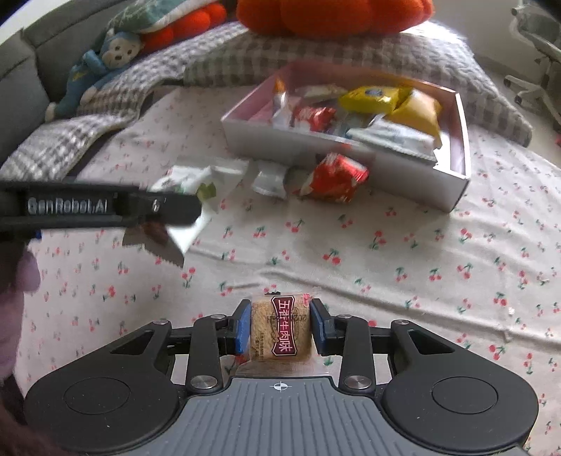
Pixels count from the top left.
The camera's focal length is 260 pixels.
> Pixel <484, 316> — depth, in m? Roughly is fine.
I'd estimate 0.15 meters.
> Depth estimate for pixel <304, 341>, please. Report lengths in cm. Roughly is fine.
The camera is 11 centimeters from pixel <304, 341>.
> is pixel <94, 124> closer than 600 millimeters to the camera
yes
